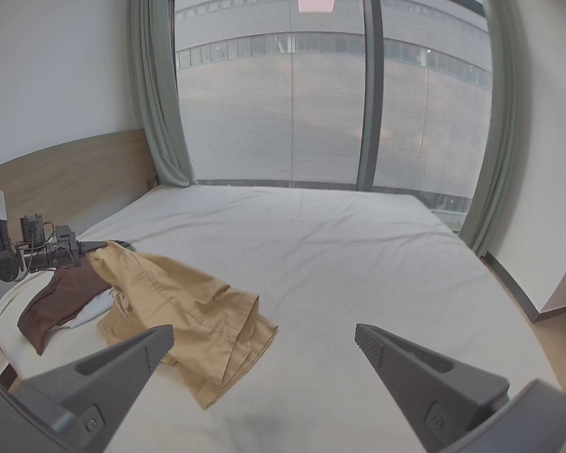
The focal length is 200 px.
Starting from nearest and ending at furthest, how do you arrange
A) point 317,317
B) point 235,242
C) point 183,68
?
1. point 317,317
2. point 235,242
3. point 183,68

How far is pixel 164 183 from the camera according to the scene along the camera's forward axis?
4.480 feet

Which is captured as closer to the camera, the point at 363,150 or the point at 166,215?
the point at 166,215

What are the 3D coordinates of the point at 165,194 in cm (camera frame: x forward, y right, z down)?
(120.3, -80.0, -22.0)

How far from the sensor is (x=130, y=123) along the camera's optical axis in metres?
1.099

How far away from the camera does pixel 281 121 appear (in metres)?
1.274

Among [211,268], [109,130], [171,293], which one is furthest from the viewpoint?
[109,130]

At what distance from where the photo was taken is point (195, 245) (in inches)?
27.72

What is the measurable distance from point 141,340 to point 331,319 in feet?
1.516

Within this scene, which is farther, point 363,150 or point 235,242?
point 363,150

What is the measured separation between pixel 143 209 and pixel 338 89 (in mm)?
1459

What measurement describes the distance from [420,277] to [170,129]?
1629mm

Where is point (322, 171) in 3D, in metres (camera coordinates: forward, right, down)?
(1.422, 0.295, -0.404)

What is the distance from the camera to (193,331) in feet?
1.127

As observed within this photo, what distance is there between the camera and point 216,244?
2.374ft

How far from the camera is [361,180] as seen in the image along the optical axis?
1356 mm

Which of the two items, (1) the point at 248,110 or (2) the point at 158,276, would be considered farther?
(1) the point at 248,110

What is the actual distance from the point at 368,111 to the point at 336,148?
339 mm

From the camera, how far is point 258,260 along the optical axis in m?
0.644

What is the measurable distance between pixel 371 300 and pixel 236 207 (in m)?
0.792

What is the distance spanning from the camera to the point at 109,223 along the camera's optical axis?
2.721 ft

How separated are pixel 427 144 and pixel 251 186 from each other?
1319mm

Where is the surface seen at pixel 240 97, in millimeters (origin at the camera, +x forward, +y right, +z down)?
(1198, -279, -890)
